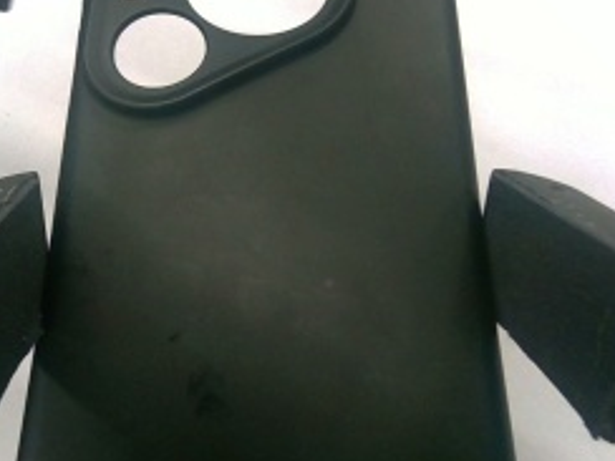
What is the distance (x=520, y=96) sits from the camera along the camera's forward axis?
199 millimetres

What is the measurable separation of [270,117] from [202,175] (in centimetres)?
1.6

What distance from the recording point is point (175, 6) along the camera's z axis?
0.313 feet

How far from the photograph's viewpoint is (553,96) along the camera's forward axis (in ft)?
0.64

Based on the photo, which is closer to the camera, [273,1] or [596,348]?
[596,348]

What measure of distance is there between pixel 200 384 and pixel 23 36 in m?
0.27

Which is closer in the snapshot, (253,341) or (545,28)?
(253,341)

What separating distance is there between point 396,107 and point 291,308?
0.04 metres

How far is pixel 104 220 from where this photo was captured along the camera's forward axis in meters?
0.09

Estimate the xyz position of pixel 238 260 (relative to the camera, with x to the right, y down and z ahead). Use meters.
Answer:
(-0.011, 0.005, 0.087)

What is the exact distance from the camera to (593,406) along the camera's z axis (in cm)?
7.9

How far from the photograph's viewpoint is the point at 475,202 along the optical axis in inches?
3.82

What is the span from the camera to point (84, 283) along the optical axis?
0.275ft

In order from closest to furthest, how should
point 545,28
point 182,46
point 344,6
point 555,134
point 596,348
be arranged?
point 596,348, point 344,6, point 555,134, point 545,28, point 182,46

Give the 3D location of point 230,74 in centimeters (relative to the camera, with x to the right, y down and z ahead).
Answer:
(-1.4, -2.7, 9.4)

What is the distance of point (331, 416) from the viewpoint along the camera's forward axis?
0.08 meters

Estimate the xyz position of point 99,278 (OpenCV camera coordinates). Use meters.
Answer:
(-0.033, 0.008, 0.084)

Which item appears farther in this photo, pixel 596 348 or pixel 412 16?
pixel 412 16

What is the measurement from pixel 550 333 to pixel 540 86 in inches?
5.40

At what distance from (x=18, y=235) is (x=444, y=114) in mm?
72

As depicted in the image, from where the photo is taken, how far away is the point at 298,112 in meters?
0.09

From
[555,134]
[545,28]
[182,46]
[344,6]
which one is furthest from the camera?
[182,46]

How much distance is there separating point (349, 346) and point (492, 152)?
12.6 centimetres
